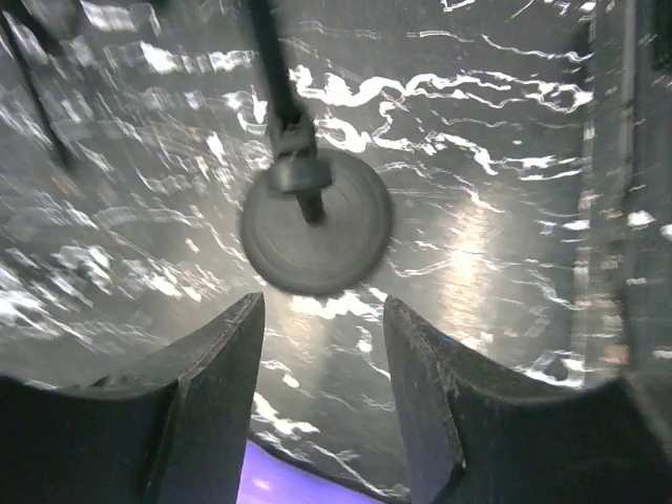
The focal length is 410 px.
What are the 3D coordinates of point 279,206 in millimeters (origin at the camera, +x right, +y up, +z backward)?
(-38, 38, -320)

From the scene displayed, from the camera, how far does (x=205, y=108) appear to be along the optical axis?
1.121 ft

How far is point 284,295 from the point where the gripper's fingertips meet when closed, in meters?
0.159

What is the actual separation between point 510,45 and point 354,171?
0.169m

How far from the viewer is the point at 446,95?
0.330m

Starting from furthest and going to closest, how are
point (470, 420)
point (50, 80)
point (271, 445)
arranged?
point (50, 80) > point (271, 445) > point (470, 420)

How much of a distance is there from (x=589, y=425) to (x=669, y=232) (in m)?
0.345

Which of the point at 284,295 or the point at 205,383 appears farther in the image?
the point at 284,295

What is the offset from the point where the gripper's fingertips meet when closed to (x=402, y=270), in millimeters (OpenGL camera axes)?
(57, 7, -154)

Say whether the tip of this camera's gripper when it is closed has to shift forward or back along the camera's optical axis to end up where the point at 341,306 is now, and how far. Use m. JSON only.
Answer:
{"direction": "forward", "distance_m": 0.152}

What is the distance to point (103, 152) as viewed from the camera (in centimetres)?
34.0

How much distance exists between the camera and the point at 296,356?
296mm

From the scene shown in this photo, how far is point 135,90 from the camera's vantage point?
0.350 m

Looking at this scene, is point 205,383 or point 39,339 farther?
point 39,339

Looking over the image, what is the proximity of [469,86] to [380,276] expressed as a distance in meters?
0.172

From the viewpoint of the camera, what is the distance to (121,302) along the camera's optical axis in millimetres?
312

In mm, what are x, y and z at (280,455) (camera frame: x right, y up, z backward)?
(-33, -138, -283)

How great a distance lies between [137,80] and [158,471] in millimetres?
371

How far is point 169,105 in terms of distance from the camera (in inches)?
13.57

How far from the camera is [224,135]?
1.100ft

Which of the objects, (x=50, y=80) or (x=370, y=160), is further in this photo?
(x=50, y=80)

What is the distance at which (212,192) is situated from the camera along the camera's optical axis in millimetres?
326

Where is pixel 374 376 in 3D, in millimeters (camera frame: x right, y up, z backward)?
(32, -85, -290)

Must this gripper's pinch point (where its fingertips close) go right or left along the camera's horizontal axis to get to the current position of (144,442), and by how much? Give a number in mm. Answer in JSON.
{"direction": "left", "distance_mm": 22}

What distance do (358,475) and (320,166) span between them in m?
0.216

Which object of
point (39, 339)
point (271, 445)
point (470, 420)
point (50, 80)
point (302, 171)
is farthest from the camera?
point (50, 80)

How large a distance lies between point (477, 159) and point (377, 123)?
83 millimetres
